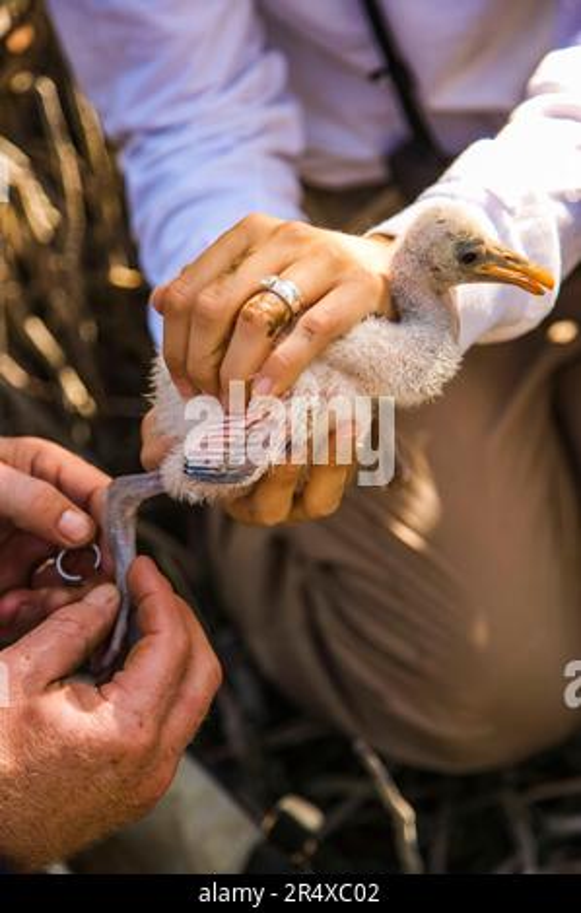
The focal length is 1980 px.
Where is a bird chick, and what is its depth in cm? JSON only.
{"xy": [341, 370], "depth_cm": 96.8}
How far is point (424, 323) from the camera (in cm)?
98.8
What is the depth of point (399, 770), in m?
1.348
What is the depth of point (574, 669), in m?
1.261
